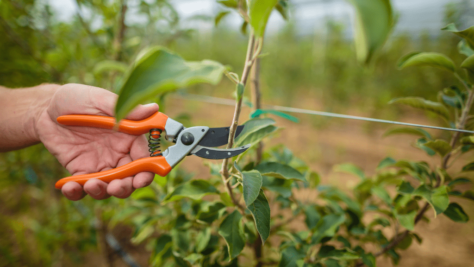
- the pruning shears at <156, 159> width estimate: 65 mm
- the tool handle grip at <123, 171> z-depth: 272 mm
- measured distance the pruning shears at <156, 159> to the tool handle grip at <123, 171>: 36 mm
